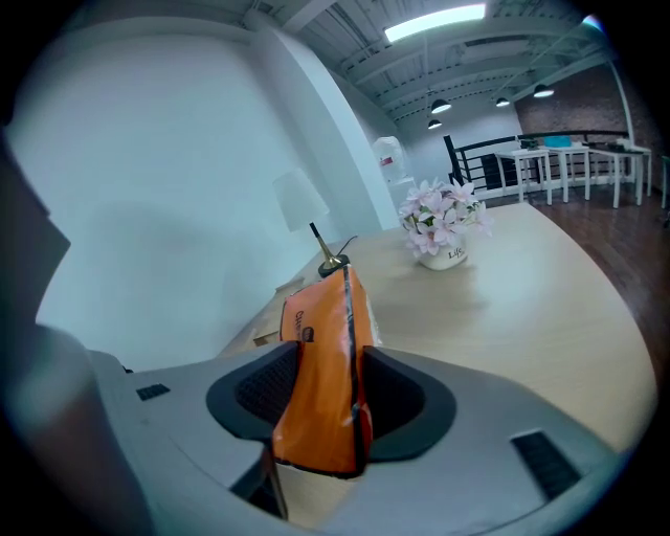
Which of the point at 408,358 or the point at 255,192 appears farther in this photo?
the point at 255,192

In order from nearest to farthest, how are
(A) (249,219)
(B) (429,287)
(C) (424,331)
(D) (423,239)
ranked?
1. (C) (424,331)
2. (D) (423,239)
3. (B) (429,287)
4. (A) (249,219)

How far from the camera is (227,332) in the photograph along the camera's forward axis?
498 millimetres

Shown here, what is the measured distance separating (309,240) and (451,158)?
12.837 ft

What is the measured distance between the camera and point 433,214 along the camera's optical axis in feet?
0.855

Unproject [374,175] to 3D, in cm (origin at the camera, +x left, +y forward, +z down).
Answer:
(-32.8, 110.3, -70.2)

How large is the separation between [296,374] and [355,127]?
59.05 inches

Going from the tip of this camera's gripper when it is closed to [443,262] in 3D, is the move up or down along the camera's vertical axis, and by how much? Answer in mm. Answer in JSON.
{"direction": "up", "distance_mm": 62}

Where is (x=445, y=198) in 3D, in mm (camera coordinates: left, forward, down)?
(-217, 250, -129)

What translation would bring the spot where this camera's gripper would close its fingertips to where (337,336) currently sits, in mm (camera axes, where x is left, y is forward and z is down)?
(-11, -5, -6)

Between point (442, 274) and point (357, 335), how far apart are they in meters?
0.338

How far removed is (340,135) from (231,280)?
99.9 cm

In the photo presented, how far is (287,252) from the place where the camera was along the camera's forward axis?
752 mm

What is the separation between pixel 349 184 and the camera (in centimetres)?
98.3

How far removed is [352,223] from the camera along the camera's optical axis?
3.717 feet

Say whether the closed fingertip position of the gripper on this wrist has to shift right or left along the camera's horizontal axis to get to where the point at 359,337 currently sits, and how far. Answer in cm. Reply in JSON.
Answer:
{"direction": "right", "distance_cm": 2.6}

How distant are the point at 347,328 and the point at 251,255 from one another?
2.027 ft

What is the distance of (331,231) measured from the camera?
103.2cm

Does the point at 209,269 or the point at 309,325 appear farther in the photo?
the point at 209,269

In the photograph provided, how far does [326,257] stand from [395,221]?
1023 mm

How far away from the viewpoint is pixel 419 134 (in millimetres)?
3421

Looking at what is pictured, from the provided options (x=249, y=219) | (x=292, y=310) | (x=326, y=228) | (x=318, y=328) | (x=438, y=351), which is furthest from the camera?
(x=326, y=228)

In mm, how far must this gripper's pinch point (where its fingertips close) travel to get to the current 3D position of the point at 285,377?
35

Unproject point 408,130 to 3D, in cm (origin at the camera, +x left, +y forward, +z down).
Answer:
(-221.4, 345.0, -390.7)

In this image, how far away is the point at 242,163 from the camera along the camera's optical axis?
1.938 feet

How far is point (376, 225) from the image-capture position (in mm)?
1065

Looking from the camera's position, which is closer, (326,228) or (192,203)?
(192,203)
